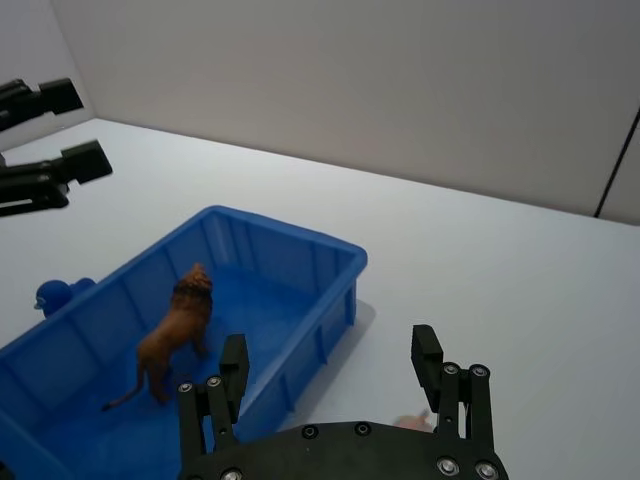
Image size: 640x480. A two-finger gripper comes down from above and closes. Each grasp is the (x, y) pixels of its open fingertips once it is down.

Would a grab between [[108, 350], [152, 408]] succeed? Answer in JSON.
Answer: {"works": false, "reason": "slips"}

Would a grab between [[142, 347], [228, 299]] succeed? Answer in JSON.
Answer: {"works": false, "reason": "slips"}

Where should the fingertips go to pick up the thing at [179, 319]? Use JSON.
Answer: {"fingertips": [[164, 300], [214, 347]]}

